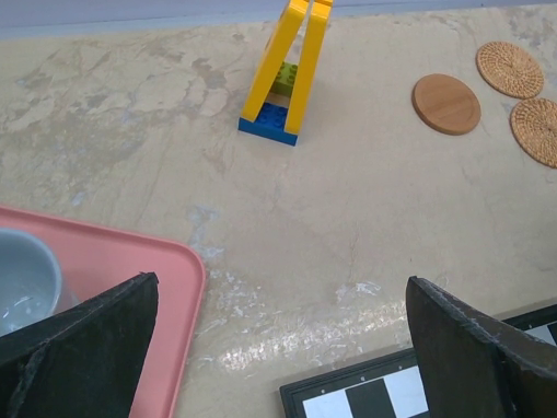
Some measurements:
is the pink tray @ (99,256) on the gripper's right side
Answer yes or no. no
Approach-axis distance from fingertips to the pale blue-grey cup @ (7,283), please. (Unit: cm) 9
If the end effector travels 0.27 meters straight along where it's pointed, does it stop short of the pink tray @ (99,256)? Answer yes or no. no
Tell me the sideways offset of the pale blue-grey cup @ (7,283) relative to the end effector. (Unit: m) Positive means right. -0.21
